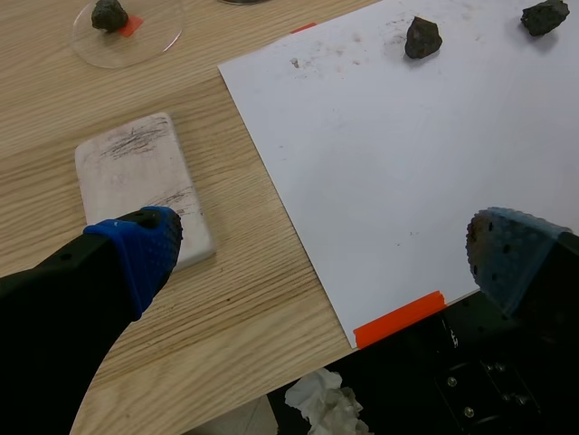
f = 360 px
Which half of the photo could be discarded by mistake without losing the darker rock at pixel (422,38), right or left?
Left
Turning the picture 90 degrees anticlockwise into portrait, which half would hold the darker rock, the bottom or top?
Top
